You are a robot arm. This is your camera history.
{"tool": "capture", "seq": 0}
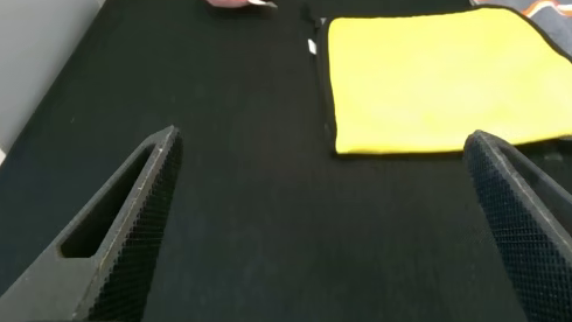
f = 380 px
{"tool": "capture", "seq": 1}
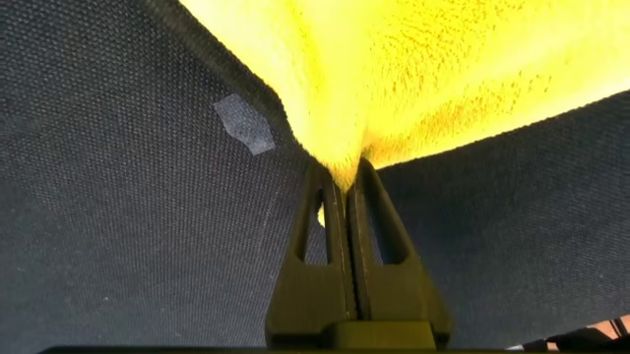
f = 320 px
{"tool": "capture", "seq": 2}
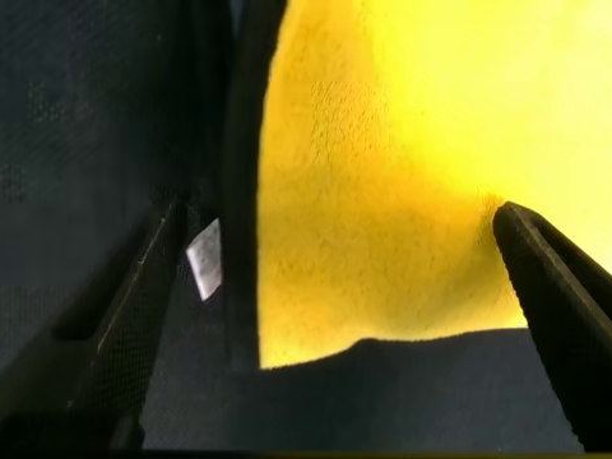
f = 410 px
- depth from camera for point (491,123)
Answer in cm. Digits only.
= 12.2
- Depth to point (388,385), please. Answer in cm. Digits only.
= 20.9
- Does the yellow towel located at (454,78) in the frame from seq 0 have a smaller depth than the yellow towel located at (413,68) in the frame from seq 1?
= no
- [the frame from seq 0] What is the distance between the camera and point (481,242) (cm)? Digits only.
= 32.8
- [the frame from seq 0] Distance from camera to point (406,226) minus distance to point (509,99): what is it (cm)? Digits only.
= -8.2
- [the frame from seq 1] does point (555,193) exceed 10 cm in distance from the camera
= yes
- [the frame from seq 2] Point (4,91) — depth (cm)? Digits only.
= 10.0
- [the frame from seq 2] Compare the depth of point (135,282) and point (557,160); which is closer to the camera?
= point (135,282)
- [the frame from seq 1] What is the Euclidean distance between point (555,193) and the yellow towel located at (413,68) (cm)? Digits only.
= 9.2
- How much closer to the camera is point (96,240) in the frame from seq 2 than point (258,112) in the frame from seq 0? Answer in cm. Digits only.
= 31.7
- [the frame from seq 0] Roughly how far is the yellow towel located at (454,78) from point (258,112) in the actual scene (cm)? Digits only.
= 24.3
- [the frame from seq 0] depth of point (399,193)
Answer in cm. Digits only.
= 36.3
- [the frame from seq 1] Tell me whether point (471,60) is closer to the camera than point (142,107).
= yes
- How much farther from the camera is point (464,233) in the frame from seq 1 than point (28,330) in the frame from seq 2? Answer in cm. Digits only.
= 2.0
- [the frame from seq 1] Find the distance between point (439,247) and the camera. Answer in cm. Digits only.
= 15.8
